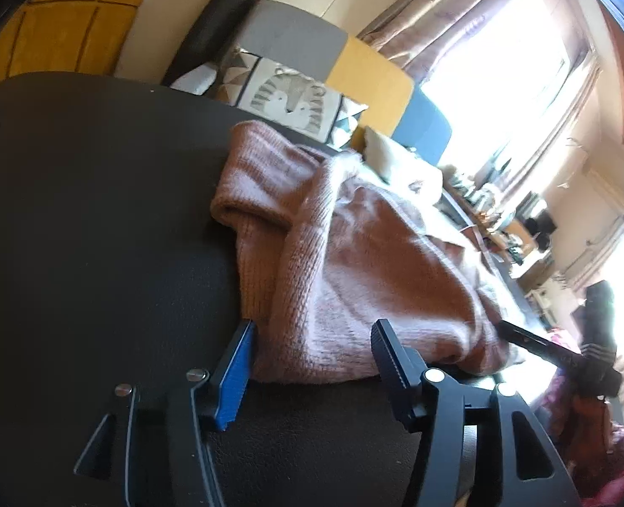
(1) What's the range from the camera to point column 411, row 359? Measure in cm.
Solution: Estimated at 8.7 centimetres.
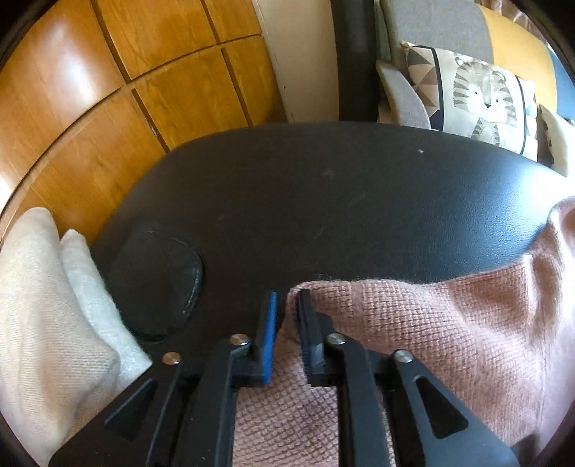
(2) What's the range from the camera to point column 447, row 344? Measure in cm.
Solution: Estimated at 7.9 centimetres.
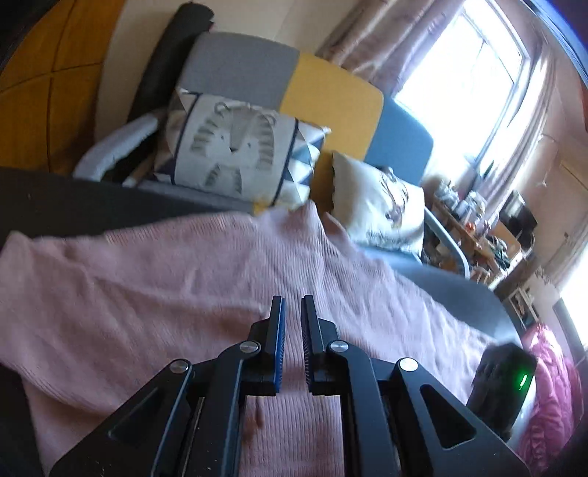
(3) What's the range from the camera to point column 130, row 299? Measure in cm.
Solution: Estimated at 14.8 centimetres.
